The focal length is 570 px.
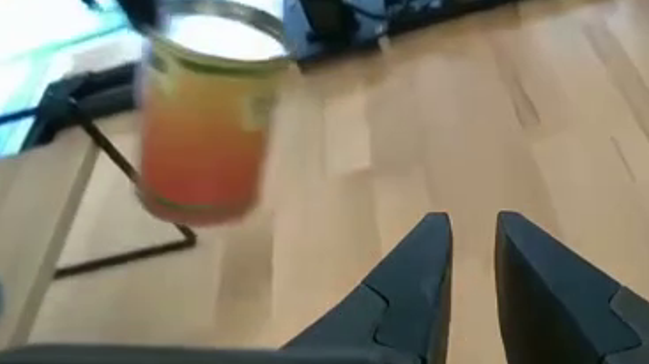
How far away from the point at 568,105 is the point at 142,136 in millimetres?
372

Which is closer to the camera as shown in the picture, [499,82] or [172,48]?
[172,48]

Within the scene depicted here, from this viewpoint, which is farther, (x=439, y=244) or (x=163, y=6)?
(x=163, y=6)

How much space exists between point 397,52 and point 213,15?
39.1 cm

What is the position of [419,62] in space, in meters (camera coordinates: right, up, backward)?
(0.104, 0.129, -0.605)

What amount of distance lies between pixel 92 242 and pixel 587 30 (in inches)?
21.20

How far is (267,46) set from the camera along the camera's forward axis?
0.270 m

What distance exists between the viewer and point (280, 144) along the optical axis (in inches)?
23.62

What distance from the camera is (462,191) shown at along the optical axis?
47.9 cm

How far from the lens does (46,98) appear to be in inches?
30.01

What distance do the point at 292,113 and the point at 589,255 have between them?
0.344 m

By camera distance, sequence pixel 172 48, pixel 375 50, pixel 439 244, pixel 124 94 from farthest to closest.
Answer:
1. pixel 124 94
2. pixel 375 50
3. pixel 172 48
4. pixel 439 244

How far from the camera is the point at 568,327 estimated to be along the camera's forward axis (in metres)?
0.064

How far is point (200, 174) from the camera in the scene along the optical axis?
0.292 meters

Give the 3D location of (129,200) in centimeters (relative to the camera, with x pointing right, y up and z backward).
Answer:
(-19.5, -1.7, -62.4)

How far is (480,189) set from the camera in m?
0.473

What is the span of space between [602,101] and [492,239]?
17.4cm

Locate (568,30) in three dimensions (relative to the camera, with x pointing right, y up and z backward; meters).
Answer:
(0.254, 0.157, -0.557)

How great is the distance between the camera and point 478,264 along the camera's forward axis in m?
0.429

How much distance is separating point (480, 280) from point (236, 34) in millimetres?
261

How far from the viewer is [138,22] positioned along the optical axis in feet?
0.858

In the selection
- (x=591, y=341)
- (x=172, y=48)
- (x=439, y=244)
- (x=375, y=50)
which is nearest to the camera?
(x=591, y=341)

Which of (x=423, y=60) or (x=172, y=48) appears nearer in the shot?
(x=172, y=48)
